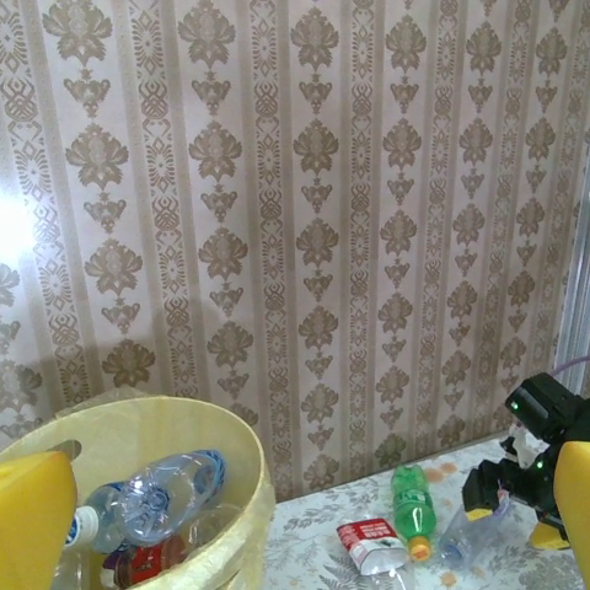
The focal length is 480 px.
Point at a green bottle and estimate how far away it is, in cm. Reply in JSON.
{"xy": [416, 519], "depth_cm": 69.2}
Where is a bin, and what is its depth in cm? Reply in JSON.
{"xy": [116, 436], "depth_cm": 54.6}
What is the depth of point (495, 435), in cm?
96.0
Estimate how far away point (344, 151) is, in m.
0.681
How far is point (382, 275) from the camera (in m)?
0.770
